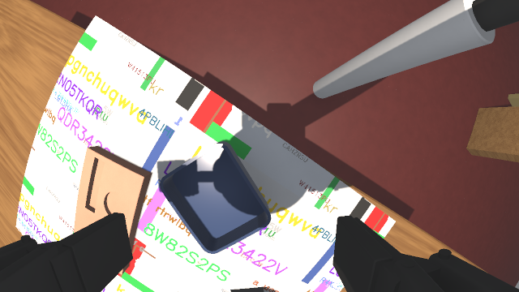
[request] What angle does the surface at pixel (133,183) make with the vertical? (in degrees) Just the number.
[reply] 90
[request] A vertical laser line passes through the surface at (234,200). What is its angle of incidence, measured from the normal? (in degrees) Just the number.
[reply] 0
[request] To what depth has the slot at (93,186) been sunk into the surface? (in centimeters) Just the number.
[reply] 0.9
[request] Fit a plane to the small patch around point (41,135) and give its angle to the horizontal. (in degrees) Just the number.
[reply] 0
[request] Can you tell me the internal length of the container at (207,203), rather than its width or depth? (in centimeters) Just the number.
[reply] 7.8
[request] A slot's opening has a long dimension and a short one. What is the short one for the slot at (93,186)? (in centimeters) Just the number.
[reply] 1.4
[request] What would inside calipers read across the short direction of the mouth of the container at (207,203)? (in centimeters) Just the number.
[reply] 6.5
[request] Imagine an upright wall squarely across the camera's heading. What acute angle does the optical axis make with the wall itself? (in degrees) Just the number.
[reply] 6
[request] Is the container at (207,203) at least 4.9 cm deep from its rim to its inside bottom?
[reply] No
